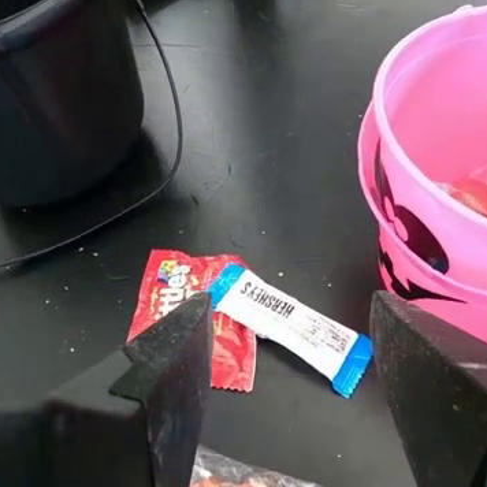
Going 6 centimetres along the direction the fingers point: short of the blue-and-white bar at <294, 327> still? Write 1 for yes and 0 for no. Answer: 1
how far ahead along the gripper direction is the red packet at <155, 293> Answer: 13.7 centimetres
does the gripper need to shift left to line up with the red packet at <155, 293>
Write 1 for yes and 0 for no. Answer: 1
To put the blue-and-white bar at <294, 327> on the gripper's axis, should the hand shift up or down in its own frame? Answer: down
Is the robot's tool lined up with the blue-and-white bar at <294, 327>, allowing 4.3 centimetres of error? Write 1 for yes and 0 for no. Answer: 0
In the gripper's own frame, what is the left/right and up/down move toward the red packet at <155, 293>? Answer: 6.9 centimetres left, 6.6 centimetres down
